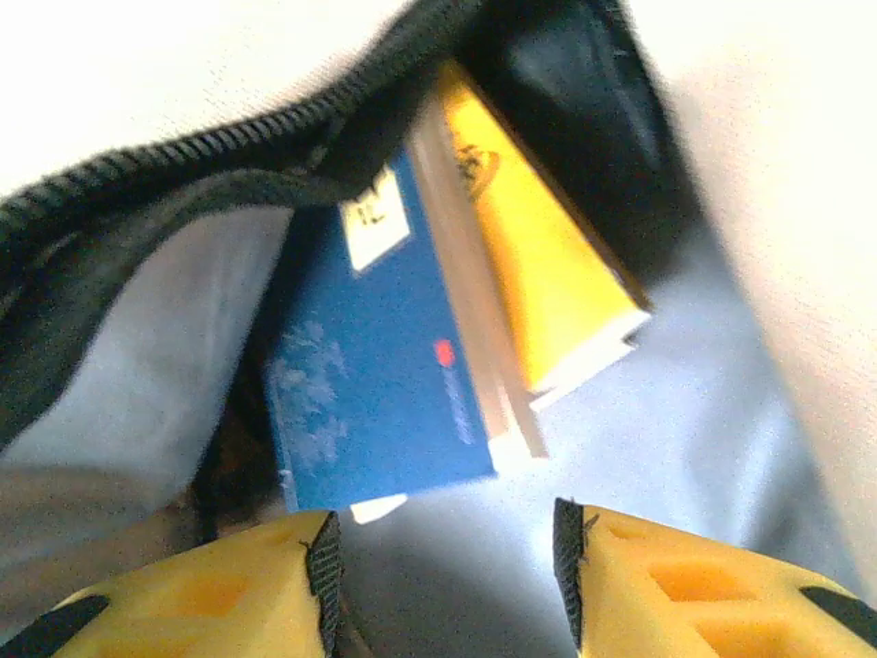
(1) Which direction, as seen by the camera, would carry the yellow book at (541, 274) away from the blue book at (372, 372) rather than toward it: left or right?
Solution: right
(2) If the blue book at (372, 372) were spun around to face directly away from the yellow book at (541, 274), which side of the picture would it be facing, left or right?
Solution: left
